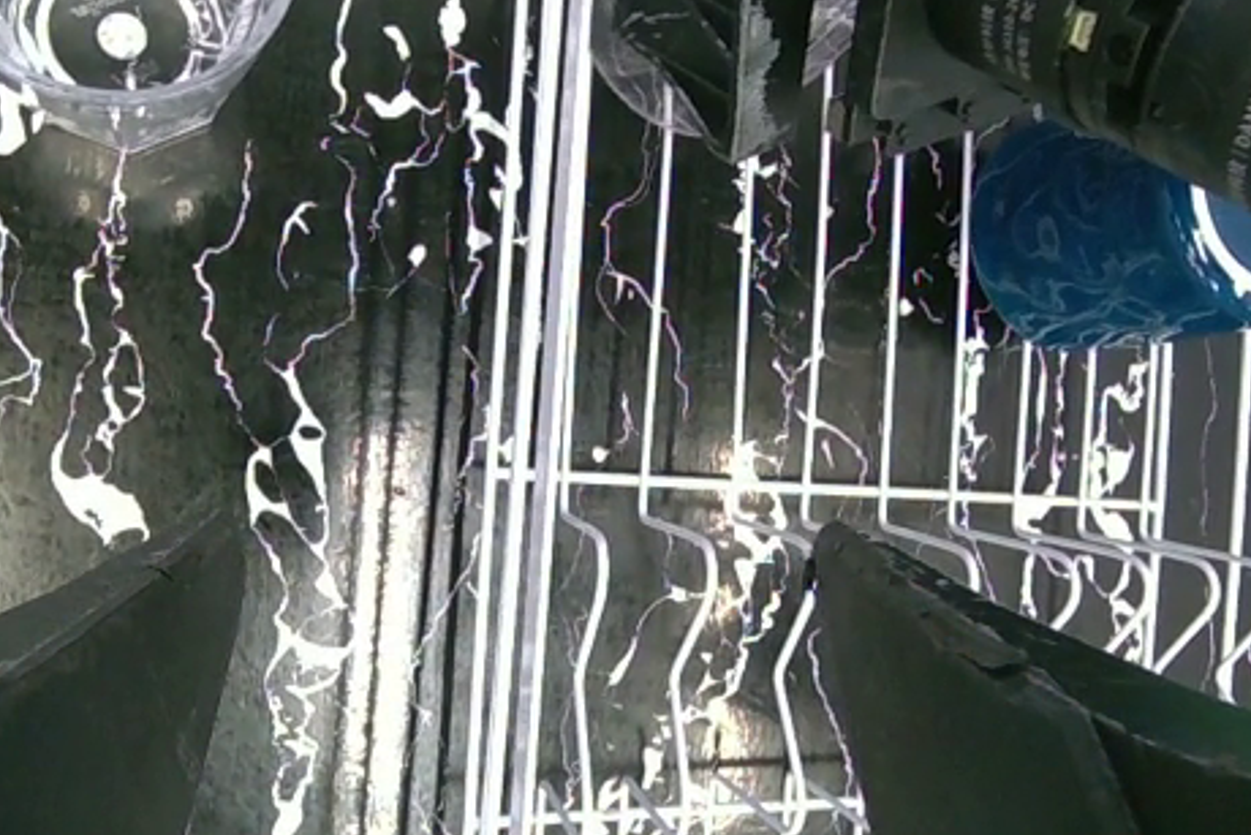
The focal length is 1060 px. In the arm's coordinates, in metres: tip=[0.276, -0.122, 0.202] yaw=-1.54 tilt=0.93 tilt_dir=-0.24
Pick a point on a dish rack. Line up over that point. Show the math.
Dish rack: pixel (664, 833)
Going straight down, the gripper lands at: (326, 477)
Offset right in the image: about 0.117 m
Offset up in the image: about -0.125 m
Image right, in the arm's axes = (cos(yaw), sin(yaw)) = (cos(-1.54), sin(-1.54)) = (0.031, -1.000)
Image up, in the arm's axes = (-sin(yaw), cos(yaw)) = (1.000, 0.031)
Move = offset right * image right + offset up * image up = 0.117 * (0.031, -1.000) + (-0.125) * (1.000, 0.031) = (-0.121, -0.121) m
Target = tip + move = (0.276, -0.122) + (-0.121, -0.121) = (0.155, -0.243) m
Length of the move = sqrt((-0.121)^2 + (-0.121)^2) = 0.171 m
Lined up already (within 0.02 m)? 0.171 >= 0.02, so no
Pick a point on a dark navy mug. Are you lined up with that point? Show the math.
Dark navy mug: pixel (1100, 248)
Going straight down, the gripper lands at: (326, 477)
Offset right in the image: about 0.230 m
Offset up in the image: about 0.075 m
Image right, in the arm's axes = (cos(yaw), sin(yaw)) = (cos(-1.54), sin(-1.54)) = (0.031, -1.000)
Image up, in the arm's axes = (-sin(yaw), cos(yaw)) = (1.000, 0.031)
Move = offset right * image right + offset up * image up = 0.230 * (0.031, -1.000) + 0.075 * (1.000, 0.031) = (0.082, -0.228) m
Target = tip + move = (0.276, -0.122) + (0.082, -0.228) = (0.358, -0.350) m
Length of the move = sqrt(0.082^2 + (-0.228)^2) = 0.242 m
Lined up (within 0.02 m)? 0.242 >= 0.02, so no
